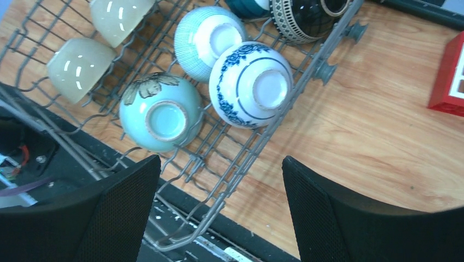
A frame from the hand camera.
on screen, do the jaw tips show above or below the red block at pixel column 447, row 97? below
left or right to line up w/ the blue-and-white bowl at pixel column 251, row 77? right
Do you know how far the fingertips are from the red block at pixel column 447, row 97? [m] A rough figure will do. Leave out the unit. 0.30
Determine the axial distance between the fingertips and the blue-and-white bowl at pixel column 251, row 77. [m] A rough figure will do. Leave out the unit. 0.14
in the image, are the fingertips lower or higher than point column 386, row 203 higher
